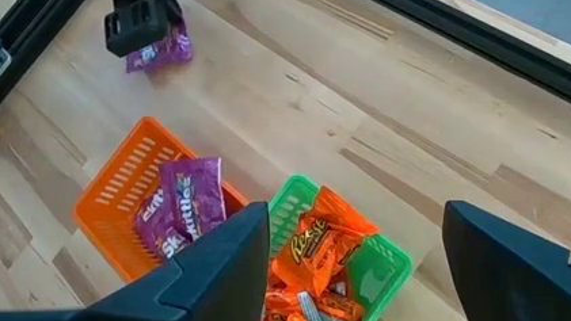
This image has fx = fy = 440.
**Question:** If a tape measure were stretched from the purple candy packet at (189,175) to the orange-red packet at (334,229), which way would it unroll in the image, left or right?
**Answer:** right

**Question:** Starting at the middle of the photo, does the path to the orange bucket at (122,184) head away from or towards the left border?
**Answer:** towards

